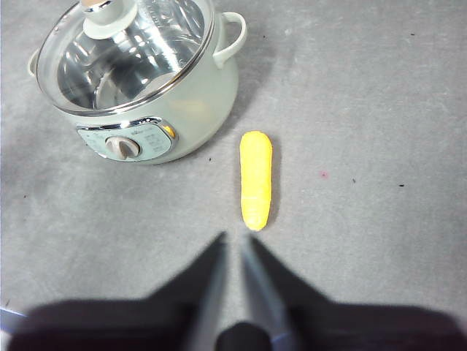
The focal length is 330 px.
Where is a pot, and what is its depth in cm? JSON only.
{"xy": [140, 73], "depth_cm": 52.1}
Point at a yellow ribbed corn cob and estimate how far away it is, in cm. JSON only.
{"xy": [255, 144], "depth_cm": 42.1}
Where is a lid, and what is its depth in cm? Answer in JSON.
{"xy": [112, 54], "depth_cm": 49.0}
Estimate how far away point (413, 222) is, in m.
0.369
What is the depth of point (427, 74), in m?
0.448
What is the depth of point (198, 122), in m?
0.420
